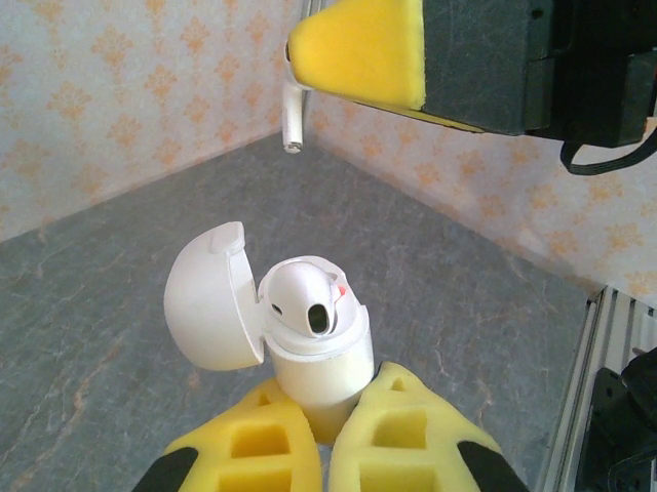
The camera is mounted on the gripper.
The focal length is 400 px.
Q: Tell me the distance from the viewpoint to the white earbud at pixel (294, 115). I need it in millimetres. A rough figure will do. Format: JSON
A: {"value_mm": 125}
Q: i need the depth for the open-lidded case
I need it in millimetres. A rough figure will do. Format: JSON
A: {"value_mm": 72}
